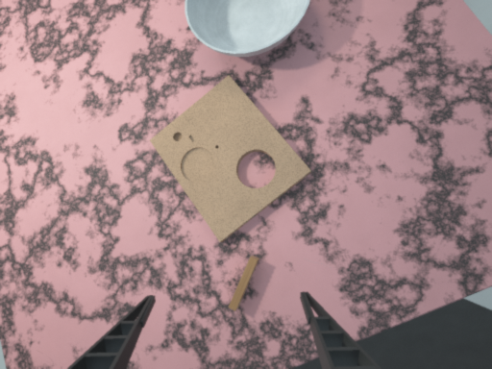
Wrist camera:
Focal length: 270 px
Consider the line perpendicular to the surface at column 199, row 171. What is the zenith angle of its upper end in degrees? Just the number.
0
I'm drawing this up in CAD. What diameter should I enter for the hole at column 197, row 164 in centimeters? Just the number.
5
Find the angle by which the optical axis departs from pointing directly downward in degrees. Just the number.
15
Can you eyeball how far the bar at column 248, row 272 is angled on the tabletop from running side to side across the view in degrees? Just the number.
66
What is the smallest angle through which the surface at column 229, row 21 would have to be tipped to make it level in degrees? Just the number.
3
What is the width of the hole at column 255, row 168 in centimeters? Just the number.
5
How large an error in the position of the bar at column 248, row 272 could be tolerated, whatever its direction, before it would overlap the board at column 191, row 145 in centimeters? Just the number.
4
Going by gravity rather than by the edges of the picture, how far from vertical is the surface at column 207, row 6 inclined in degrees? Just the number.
45
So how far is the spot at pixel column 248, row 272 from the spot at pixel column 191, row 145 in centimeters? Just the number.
19
